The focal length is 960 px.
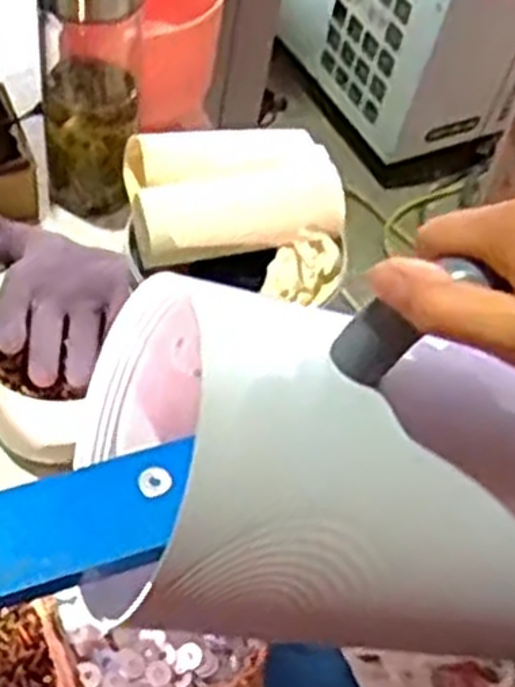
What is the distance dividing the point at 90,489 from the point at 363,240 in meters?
1.428

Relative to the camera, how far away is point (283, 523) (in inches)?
14.58

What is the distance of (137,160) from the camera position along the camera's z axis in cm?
69.4

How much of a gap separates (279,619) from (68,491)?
110 mm

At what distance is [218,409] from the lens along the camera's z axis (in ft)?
1.184

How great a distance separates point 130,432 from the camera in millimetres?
512

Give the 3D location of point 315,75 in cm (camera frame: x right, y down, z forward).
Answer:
(10.3, -50.3, 196.0)

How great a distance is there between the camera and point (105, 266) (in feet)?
2.053

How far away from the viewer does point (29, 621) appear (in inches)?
19.45

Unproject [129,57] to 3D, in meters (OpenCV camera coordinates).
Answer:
(-0.092, -0.198, 0.708)

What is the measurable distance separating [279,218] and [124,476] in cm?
32.1

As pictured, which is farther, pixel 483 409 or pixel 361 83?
pixel 361 83

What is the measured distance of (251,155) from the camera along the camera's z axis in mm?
708

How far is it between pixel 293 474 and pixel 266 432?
0.020 m

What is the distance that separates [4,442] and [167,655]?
0.194 metres

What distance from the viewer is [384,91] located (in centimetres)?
184.5

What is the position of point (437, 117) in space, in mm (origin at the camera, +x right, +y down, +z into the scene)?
(317, -398, 1861)

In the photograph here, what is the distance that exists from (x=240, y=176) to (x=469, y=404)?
1.052 feet

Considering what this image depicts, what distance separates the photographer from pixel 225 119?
5.147 ft

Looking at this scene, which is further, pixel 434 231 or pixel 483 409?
pixel 483 409

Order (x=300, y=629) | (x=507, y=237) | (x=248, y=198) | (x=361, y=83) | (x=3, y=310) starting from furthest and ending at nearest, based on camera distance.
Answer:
(x=361, y=83) > (x=248, y=198) > (x=3, y=310) > (x=300, y=629) > (x=507, y=237)

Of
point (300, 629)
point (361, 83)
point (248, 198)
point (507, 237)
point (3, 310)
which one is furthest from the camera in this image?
point (361, 83)
